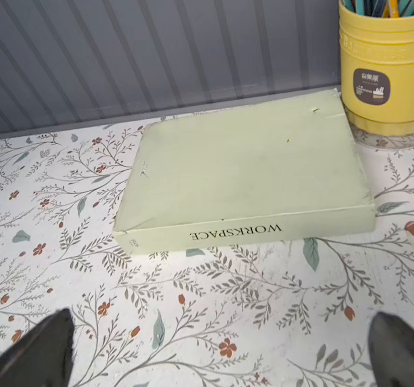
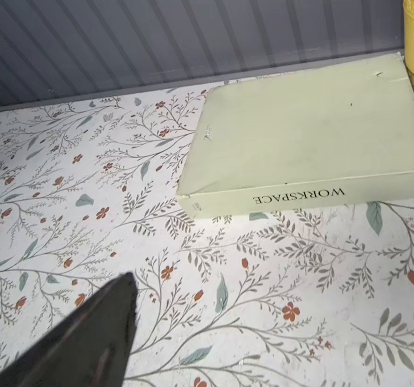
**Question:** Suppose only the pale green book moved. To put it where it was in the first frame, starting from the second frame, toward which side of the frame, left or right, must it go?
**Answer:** left

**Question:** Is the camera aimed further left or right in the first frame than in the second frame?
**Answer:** right

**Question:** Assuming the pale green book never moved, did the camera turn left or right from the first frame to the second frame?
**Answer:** left

